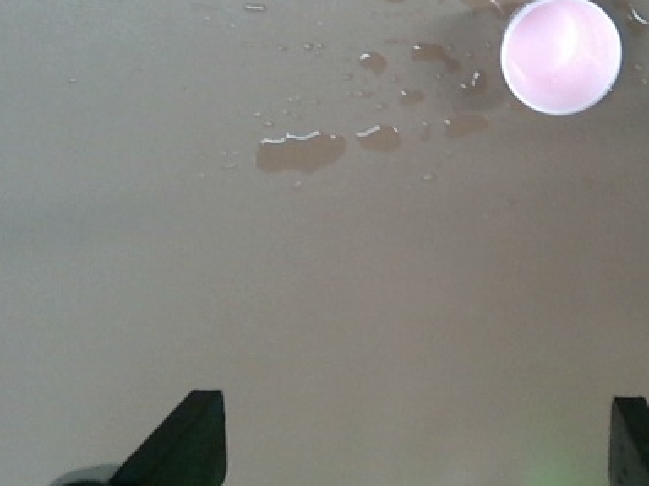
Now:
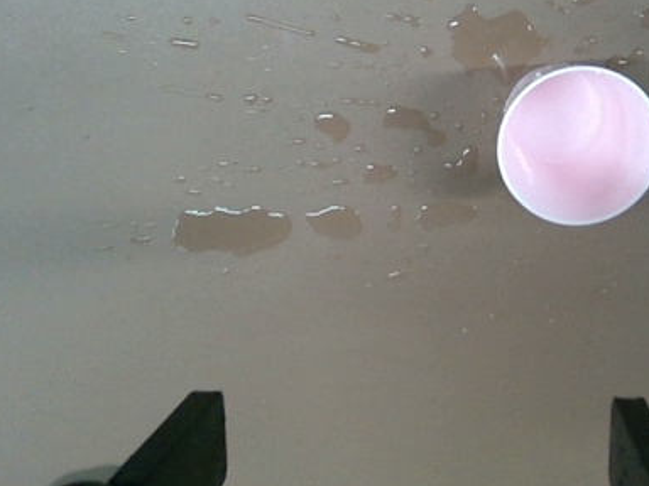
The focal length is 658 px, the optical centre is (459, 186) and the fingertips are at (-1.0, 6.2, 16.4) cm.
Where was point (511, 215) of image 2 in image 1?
[515, 121]
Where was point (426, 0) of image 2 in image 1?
out of view
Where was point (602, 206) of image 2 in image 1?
[584, 104]
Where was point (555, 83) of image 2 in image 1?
[539, 12]
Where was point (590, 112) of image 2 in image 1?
[568, 32]
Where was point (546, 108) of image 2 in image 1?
[535, 32]
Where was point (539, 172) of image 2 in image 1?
[534, 83]
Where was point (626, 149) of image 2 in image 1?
[598, 58]
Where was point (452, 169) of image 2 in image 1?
[467, 89]
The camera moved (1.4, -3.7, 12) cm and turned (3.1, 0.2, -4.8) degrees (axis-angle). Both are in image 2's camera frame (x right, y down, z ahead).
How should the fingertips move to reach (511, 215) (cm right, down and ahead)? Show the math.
Same point in image 1: (515, 121)
Lens distortion: small
With the camera's turn undone = (515, 121) rotated by (-3.1, -0.2, 4.8) degrees = (516, 162)
Parallax in y = 162 − 215 = -53 px
Pixels from centre = 162 − 186 = -24 px
Depth = (focal length × move down − pixels from centre × move ahead) ÷ parallax = (658 × (-3.7) − (-24) × 12) ÷ (-53) = (-2434.6 − (-288)) ÷ (-53) = -2146.6 ÷ (-53) = 40.5 cm
Right of the camera = (x − centre x) × depth ÷ focal length = (511 − 459) × 40.5 ÷ 658 = 3.2 cm
Down from the camera = (y − centre y) × depth ÷ focal length = (215 − 186) × 40.5 ÷ 658 = 1.8 cm
Offset = (right, down, depth) − fingertips = (3.2, 1.8, 40.5) − (-1.0, 6.2, 16.4) = (4.2, -4.4, 24.1) cm
Would closing now pinch that exact spot? no
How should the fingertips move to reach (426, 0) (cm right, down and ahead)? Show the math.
Same point in image 1: out of view, so can't triangulate
Estimated depth ≈ 36.5 cm
Right of the camera = (x − centre x) × depth ÷ focal length = (426 − 459) × 36.5 ÷ 658 = -1.8 cm
Down from the camera = (y − centre y) × depth ÷ focal length = (0 − 186) × 36.5 ÷ 658 = -10.3 cm
Offset = (right, down, depth) − fingertips = (-1.8, -10.3, 36.5) − (-1.0, 6.2, 16.4) = (-0.8, -16.5, 20.1) cm
Would closing now pinch that exact spot? no
